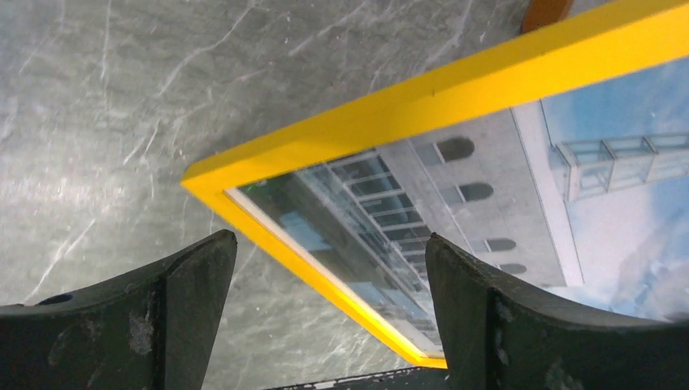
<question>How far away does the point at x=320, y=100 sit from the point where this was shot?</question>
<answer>Around 30.9 cm.</answer>
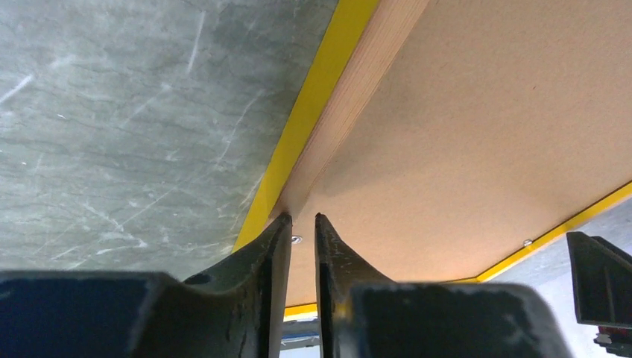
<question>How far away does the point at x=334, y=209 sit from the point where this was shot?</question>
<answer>Around 18.1 cm.</answer>
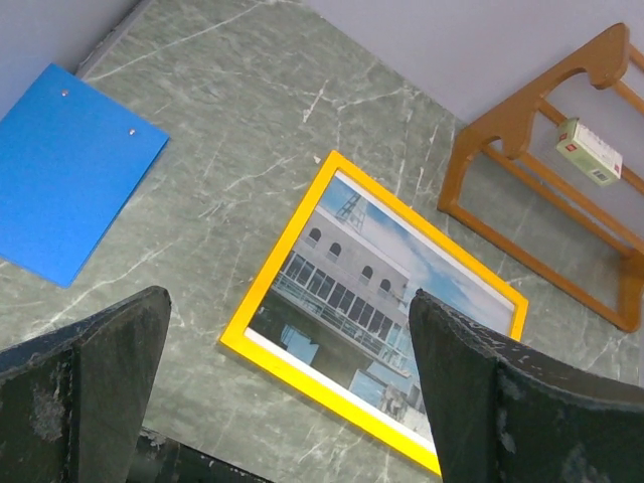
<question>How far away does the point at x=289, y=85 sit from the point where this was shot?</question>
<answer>Around 69.4 cm.</answer>
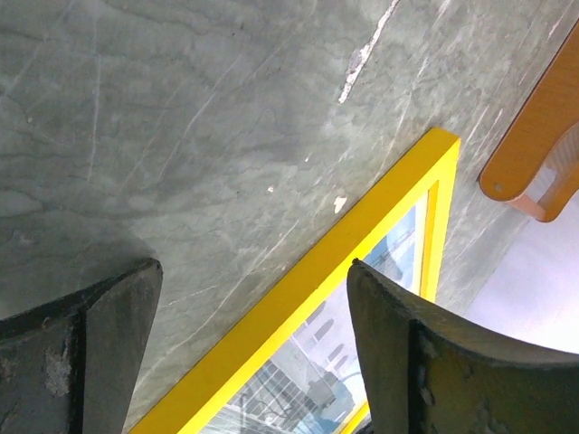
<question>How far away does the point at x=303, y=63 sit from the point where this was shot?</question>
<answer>Around 14.9 cm.</answer>
